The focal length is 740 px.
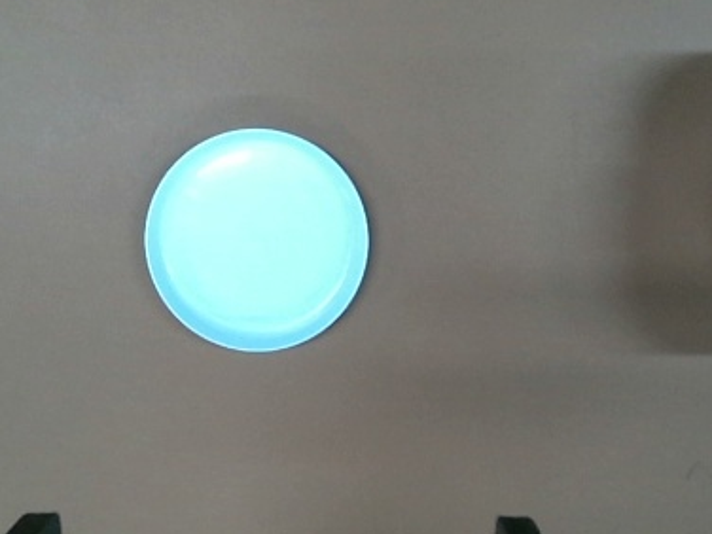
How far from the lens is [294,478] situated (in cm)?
64.9

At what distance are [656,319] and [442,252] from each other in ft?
0.65

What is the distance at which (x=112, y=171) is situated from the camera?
0.61 metres

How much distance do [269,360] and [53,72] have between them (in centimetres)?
30.2

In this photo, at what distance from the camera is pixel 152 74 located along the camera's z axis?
1.982ft

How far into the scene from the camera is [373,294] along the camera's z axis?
2.079 ft

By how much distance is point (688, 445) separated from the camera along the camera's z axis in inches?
26.09

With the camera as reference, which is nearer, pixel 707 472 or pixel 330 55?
pixel 330 55

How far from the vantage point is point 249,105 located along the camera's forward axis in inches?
24.05

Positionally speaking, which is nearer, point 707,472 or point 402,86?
point 402,86

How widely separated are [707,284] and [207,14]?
1.585ft

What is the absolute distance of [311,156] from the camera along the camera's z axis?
60.5cm

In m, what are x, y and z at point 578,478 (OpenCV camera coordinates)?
(0.199, 0.189, 0.661)

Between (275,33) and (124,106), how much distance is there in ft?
0.46

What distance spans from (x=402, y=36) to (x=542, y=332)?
278 mm

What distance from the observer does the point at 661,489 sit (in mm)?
666

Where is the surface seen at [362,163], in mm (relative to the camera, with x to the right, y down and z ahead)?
(5, -87, 621)

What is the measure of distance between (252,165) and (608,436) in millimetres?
392

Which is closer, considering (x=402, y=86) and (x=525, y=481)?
(x=402, y=86)

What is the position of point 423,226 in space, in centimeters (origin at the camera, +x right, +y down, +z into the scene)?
(5.6, -3.4, 62.9)

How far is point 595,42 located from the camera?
0.62 meters
